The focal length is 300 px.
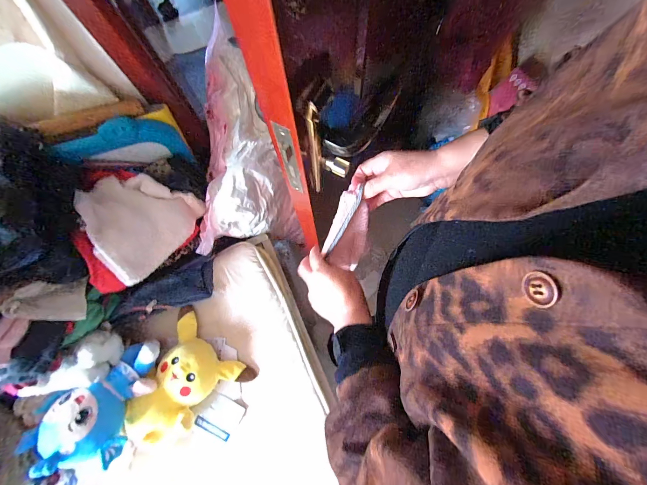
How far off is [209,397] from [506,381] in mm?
783

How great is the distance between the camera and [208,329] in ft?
2.63

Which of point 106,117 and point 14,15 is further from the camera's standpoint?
point 106,117

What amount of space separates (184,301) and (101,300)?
0.18m

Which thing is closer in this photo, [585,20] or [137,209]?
[137,209]

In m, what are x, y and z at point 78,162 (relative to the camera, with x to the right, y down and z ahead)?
(-0.542, -0.178, 0.655)

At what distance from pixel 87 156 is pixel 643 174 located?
0.86 meters

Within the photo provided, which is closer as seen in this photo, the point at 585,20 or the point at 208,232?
the point at 208,232

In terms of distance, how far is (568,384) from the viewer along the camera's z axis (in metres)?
0.12

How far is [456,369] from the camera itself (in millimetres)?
175

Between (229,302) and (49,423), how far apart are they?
426mm

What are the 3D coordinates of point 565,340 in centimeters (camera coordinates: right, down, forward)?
(11.0, 4.5, 13.4)

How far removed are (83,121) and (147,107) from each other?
0.13 metres

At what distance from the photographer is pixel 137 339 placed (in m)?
0.75

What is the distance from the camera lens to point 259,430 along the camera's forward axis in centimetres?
77.3

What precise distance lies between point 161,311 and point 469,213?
79.6 centimetres

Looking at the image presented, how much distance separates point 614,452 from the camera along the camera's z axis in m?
0.10

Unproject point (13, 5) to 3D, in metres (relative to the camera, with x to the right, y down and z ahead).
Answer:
(-0.500, -0.382, 0.479)

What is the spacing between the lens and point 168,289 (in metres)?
0.77

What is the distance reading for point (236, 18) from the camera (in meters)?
0.21

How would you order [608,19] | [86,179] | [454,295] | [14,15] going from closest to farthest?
1. [454,295]
2. [14,15]
3. [86,179]
4. [608,19]

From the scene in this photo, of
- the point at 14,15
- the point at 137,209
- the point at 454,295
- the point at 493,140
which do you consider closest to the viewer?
the point at 454,295

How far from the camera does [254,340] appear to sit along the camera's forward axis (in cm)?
81.5
